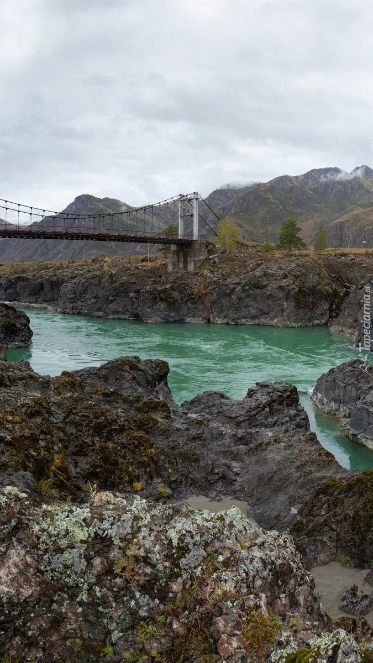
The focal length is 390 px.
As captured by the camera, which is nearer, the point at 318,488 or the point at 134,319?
the point at 318,488

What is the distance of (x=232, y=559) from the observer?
10.1ft

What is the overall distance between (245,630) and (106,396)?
7198 mm

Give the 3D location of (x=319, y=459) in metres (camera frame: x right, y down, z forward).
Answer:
(2.34, 2.26, 6.95)

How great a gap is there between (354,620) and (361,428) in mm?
10138

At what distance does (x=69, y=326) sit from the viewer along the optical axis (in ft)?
139

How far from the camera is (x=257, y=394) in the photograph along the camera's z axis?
38.0 ft

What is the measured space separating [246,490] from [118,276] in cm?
4833

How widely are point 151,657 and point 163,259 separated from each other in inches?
2300

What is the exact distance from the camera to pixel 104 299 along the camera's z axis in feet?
171

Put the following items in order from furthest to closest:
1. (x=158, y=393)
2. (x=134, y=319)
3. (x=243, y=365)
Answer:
(x=134, y=319), (x=243, y=365), (x=158, y=393)

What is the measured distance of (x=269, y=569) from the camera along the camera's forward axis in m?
3.14

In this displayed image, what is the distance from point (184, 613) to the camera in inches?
110

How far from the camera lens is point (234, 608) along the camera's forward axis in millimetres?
2738

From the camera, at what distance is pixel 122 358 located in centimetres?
1245

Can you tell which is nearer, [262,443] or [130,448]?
[130,448]

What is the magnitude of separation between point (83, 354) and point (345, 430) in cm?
1879

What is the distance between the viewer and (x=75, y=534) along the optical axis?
2.99 metres

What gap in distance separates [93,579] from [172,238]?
53.2 m

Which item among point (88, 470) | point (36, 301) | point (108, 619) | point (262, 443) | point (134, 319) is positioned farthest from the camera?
point (36, 301)

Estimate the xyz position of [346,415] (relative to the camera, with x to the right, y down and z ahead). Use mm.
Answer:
(5748, 3033, 14156)

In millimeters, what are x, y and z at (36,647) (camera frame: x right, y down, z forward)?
(-991, 2083, 2594)

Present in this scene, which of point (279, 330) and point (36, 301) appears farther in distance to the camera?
point (36, 301)
